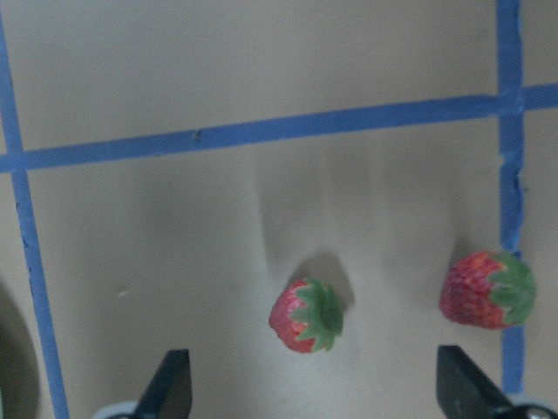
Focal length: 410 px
**Question:** Estimate the camera's range to the spot at pixel (289,244).
A) 371 mm
B) 191 mm
C) 98 mm
D) 51 mm
**Answer:** B

**Question:** camera to the spot at pixel (197,348) distance pls
A) 206 mm
B) 146 mm
**Answer:** A

**Question:** The spot at pixel (296,141) — depth?
A) 183 mm
B) 124 mm
**Answer:** A

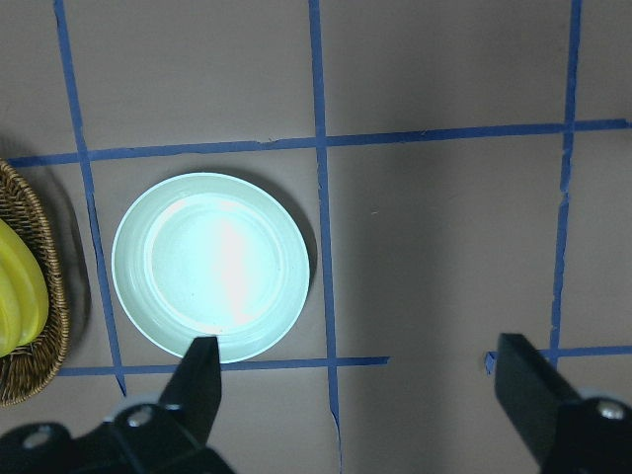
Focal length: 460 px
**Question:** Estimate the camera's range to the spot at pixel (17,179).
A) 432 mm
B) 78 mm
C) 138 mm
D) 244 mm
**Answer:** A

**Question:** camera to the spot at pixel (498,26) distance pls
A) 644 mm
B) 276 mm
C) 421 mm
D) 181 mm
**Answer:** C

**Question:** The spot at pixel (550,223) — depth?
A) 127 mm
B) 883 mm
C) 463 mm
D) 243 mm
**Answer:** C

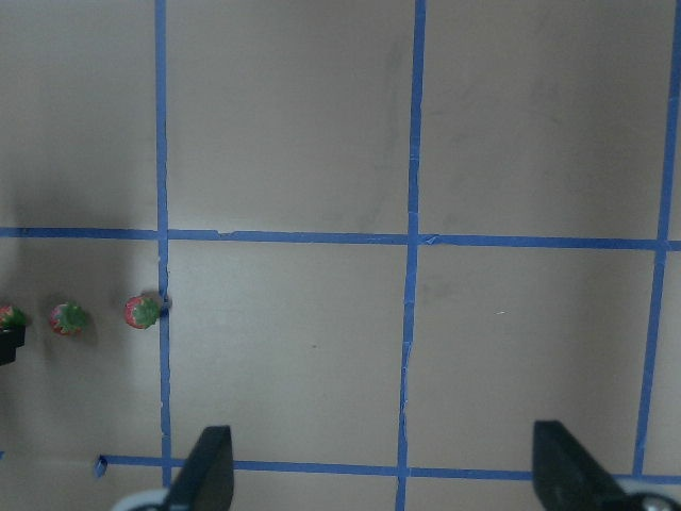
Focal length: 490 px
**Question:** Estimate the camera's range to the spot at pixel (245,124).
A) 824 mm
B) 467 mm
C) 265 mm
D) 150 mm
**Answer:** B

**Question:** camera to the spot at pixel (609,71) distance pls
A) 451 mm
B) 688 mm
**Answer:** A

**Question:** The spot at pixel (525,468) — depth?
A) 496 mm
B) 953 mm
**Answer:** A

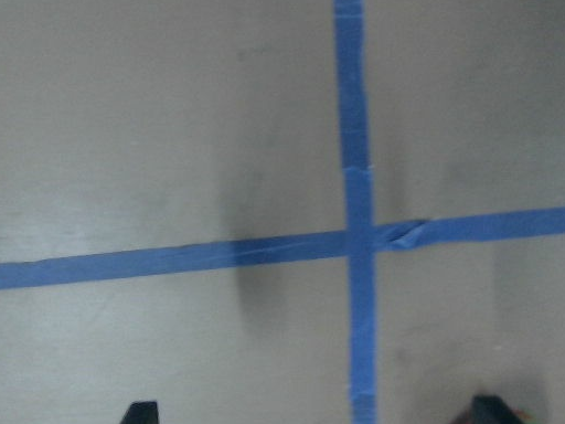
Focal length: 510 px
**Question:** Estimate the camera's range to the spot at pixel (28,167).
A) 314 mm
B) 561 mm
C) 176 mm
D) 98 mm
**Answer:** C

**Question:** camera to the spot at pixel (563,289) distance pls
A) 191 mm
B) 693 mm
C) 364 mm
**Answer:** A

**Question:** The spot at pixel (473,362) — depth?
A) 196 mm
B) 126 mm
C) 81 mm
D) 305 mm
**Answer:** A

